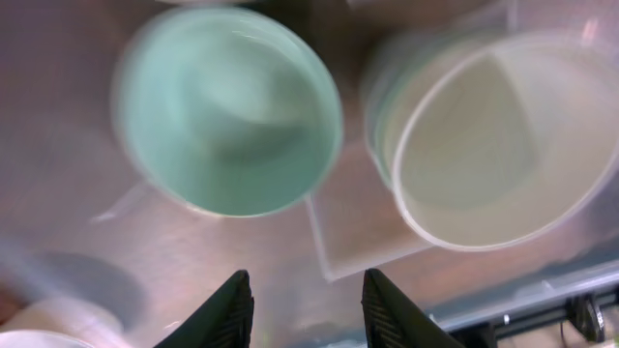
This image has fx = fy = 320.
**Question:** teleop check: sideways distance from claw to the green bowl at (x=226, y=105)?
(A) 0.059 metres to the right
(B) 0.059 metres to the left
**Answer:** (B) 0.059 metres to the left

**Question:** What's the approach distance from the fingertips to the green bowl?
(A) 0.246 metres
(B) 0.152 metres
(C) 0.058 metres
(D) 0.094 metres
**Answer:** (B) 0.152 metres

**Question:** How much up-down offset separates the green bowl from the TCP's approach line in the tool frame?
**Answer:** 0.018 metres up.

